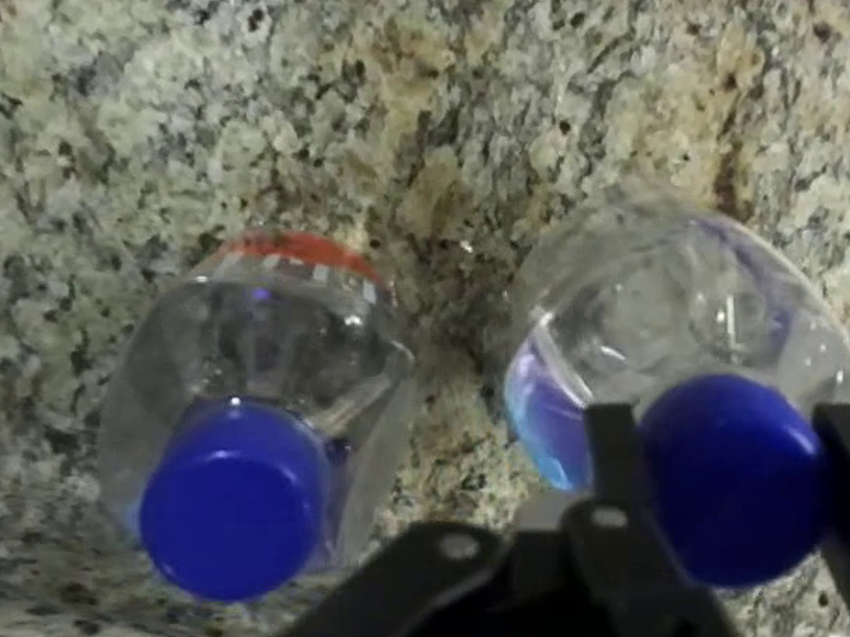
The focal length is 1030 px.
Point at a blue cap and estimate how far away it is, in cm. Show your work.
Location: (235, 491)
Opposite edges: (194, 592), (284, 412)
Apparent span = sqrt((284 - 194)^2 + (592 - 412)^2) = 201 px
Real span: about 3.4 cm
Distance = focal length * real span / apparent span = 1030 * 3.4 / 201 = 17.4 cm
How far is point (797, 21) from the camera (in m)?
0.349
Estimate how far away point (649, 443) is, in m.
0.163
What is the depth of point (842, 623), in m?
0.410
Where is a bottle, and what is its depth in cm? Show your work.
Location: (261, 388)
Opposite edges: (122, 360), (394, 471)
Apparent span = sqrt((394 - 122)^2 + (471 - 360)^2) = 294 px
Real span: about 6.2 cm
Distance = focal length * real span / apparent span = 1030 * 6.2 / 294 = 21.7 cm
